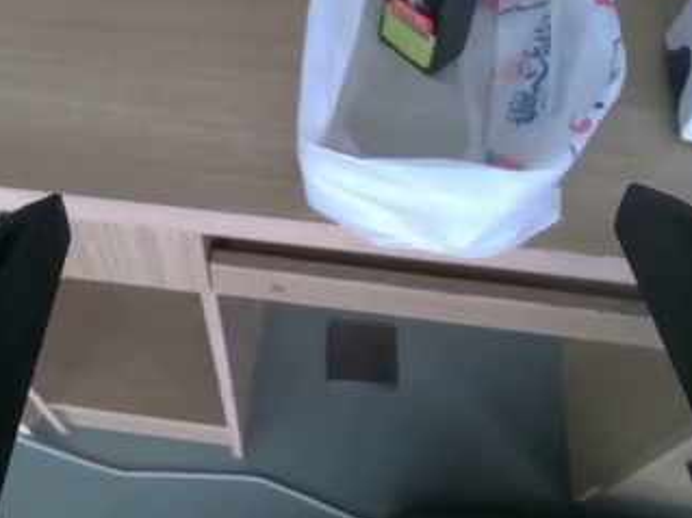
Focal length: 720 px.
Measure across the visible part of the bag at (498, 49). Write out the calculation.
Real size ≈ 18.8 cm
Endpoints: (304, 49), (623, 49)
Size in pixels = 623 - 304 = 319 px
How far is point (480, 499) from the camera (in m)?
1.015
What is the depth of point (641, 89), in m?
0.512
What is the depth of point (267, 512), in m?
1.016
